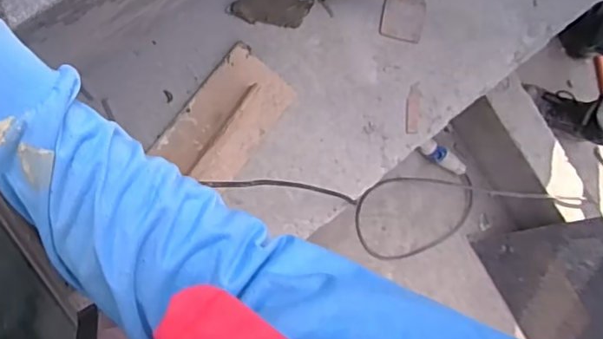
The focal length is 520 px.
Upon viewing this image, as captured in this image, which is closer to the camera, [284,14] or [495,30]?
[284,14]

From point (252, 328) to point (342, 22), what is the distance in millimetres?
697

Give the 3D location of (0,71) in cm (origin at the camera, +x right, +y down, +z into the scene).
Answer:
(-15.3, -4.9, 23.9)

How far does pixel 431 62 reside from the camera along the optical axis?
0.924 m

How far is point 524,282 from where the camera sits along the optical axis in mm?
1729

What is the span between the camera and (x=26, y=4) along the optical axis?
11.38 inches

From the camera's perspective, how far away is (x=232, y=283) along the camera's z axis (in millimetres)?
299

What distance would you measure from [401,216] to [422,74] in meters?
0.752

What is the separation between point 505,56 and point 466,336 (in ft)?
2.634

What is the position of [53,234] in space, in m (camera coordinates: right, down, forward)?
(-0.140, 0.037, 0.279)

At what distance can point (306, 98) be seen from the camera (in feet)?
2.774

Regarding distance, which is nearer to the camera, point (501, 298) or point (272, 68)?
point (272, 68)

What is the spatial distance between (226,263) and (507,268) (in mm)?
1580

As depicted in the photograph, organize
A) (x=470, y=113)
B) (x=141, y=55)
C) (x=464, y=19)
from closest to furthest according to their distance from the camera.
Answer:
(x=141, y=55), (x=464, y=19), (x=470, y=113)

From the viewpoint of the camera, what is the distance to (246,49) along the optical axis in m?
0.793

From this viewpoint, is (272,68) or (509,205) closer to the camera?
(272,68)

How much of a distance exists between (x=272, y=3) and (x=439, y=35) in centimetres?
29.6

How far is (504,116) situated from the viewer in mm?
1468

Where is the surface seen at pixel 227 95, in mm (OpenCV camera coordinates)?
(-115, -114, 786)

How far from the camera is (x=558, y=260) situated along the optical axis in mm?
1655

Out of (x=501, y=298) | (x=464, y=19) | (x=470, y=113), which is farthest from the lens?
(x=501, y=298)

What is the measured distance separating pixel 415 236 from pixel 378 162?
0.783 m

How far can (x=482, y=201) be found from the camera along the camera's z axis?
169.4 centimetres
